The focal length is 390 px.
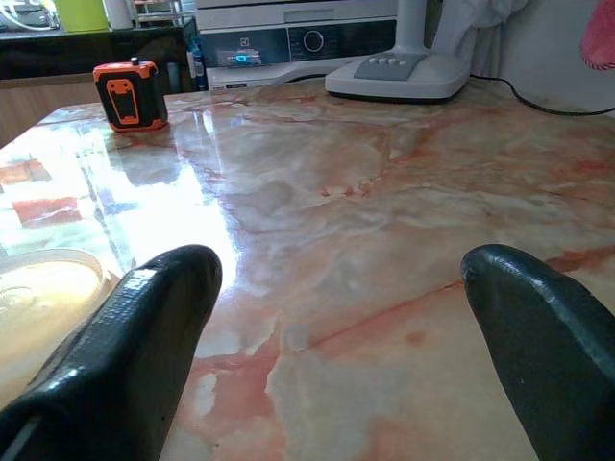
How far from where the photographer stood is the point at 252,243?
0.310 metres

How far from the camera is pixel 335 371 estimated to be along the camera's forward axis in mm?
204

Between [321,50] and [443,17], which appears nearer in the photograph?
[443,17]

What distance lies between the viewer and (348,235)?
31.2 cm

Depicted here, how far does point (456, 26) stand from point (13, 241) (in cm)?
86.2

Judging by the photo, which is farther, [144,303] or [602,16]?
[602,16]

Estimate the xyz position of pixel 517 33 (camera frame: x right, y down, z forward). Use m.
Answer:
(0.430, -0.399, 0.782)

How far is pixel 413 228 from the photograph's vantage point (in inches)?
12.43

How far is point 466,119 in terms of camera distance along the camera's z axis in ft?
1.796

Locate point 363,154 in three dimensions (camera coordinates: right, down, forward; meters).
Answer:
(0.067, -0.088, 0.457)

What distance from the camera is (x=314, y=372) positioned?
204 millimetres

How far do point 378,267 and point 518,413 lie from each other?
0.196 metres

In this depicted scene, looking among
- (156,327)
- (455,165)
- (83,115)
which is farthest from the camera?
(83,115)

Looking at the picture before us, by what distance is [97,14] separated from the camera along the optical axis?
1.030m

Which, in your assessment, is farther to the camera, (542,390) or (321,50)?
(321,50)

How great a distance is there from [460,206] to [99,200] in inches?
13.93

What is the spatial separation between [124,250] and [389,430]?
9.57 inches

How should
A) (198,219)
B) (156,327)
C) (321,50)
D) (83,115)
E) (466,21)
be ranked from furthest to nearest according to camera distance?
(321,50) > (466,21) > (83,115) > (198,219) > (156,327)

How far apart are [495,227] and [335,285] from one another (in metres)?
0.147

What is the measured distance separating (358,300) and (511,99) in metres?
0.548

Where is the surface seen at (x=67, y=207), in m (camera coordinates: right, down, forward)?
(-0.240, -0.020, 0.385)

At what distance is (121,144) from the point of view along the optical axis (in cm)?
54.1

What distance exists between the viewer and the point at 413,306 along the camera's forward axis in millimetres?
241
